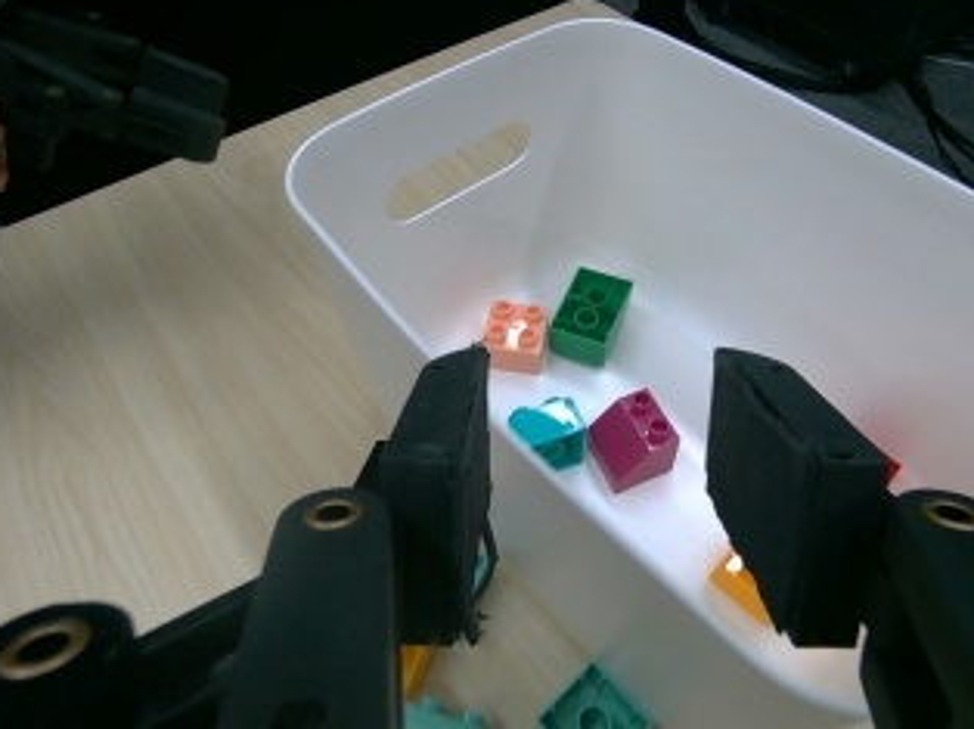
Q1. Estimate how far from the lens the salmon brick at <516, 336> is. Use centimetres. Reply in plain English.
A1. The z-distance from the camera to the salmon brick at <516, 336> is 35.0 centimetres.

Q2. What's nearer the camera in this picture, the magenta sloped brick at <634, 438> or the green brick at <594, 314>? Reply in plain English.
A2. Comparing the magenta sloped brick at <634, 438> and the green brick at <594, 314>, the smaller distance from the camera belongs to the magenta sloped brick.

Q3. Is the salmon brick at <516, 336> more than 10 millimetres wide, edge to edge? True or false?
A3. true

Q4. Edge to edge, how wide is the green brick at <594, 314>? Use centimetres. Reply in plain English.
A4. The span of the green brick at <594, 314> from edge to edge is 3.2 centimetres.

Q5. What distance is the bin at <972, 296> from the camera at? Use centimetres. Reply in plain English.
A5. In this image, the depth of the bin at <972, 296> is roughly 25.0 centimetres.

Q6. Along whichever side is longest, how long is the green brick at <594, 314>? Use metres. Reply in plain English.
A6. The longest measurement of the green brick at <594, 314> is around 0.052 metres.

